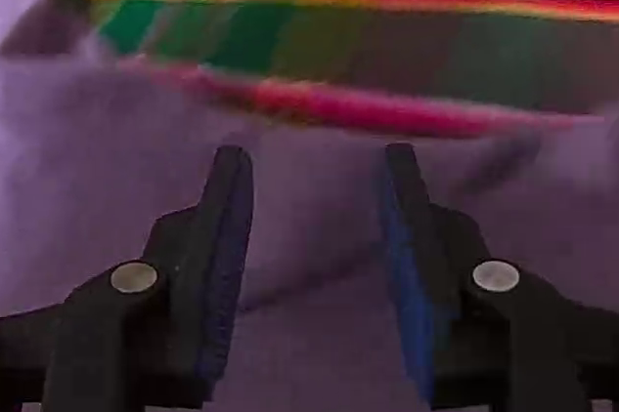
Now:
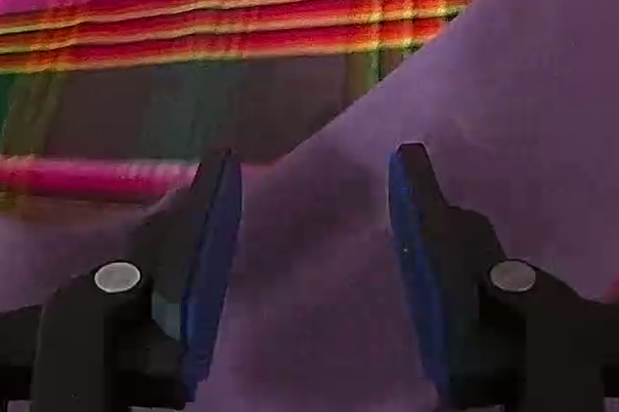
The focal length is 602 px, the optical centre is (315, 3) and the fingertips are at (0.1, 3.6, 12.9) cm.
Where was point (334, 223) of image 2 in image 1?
out of view
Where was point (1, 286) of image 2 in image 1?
[281, 199]
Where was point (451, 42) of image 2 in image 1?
out of view
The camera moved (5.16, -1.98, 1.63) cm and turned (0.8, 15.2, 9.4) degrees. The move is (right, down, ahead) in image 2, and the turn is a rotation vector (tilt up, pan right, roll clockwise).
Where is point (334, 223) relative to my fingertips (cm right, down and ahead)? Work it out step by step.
Same point in image 1: out of view, so can't triangulate
Depth: about 14.3 cm
Right of the camera: about 0.5 cm
Down from the camera: about 5.5 cm
Offset = (right, down, depth) - fingertips = (0.5, 5.5, 14.3) - (0.1, 3.6, 12.9) = (0.4, 1.9, 1.4) cm
Would closing now pinch that exact spot? no
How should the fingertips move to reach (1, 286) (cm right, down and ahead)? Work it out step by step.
Same point in image 1: (281, 199)
Lens distortion: too large to triangulate
Depth: about 15.4 cm
Right of the camera: about -9.8 cm
Down from the camera: about 8.9 cm
Offset = (right, down, depth) - fingertips = (-9.8, 8.9, 15.4) - (0.1, 3.6, 12.9) = (-9.9, 5.3, 2.5) cm
Would closing now pinch that exact spot? no
